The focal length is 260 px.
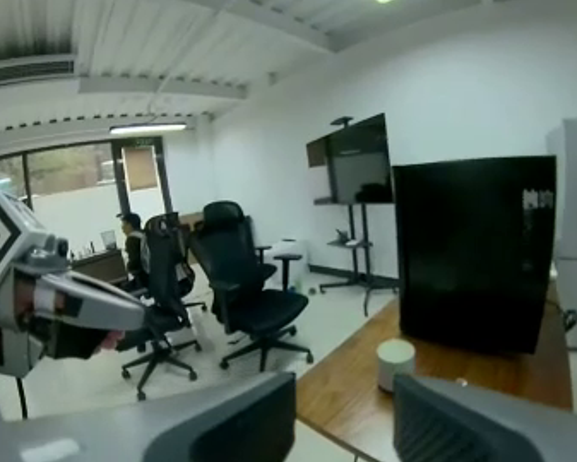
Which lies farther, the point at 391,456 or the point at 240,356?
the point at 240,356

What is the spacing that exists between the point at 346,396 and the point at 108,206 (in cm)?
591.3

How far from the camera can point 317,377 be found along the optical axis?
1.866 feet

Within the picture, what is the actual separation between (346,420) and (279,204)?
11.953 feet

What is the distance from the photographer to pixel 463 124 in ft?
5.910

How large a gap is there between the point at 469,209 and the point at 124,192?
6045 mm

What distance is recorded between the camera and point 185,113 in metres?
5.187

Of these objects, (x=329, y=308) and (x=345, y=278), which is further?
(x=345, y=278)

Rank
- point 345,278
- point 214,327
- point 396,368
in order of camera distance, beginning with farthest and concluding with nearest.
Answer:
point 345,278 → point 214,327 → point 396,368

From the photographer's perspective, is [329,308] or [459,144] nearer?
[459,144]

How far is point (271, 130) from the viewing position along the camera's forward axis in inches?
151.12

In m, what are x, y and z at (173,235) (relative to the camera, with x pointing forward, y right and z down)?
(1.839, -0.827, 0.021)

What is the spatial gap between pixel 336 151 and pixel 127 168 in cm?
467.4

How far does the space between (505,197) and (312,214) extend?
3065 mm

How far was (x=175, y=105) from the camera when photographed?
178.26 inches

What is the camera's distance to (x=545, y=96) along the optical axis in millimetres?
1237

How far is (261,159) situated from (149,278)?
2.725 m

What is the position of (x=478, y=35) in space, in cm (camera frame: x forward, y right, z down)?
(152.3, 147.2, -171.0)

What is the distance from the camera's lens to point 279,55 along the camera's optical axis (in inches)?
121.06

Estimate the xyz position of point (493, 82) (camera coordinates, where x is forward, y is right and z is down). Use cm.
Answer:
(152.6, 156.6, -125.5)

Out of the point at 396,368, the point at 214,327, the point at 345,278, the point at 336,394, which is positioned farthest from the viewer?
the point at 345,278

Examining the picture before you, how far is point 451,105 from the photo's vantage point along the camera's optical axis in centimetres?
185.4

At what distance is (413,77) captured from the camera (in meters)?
2.066
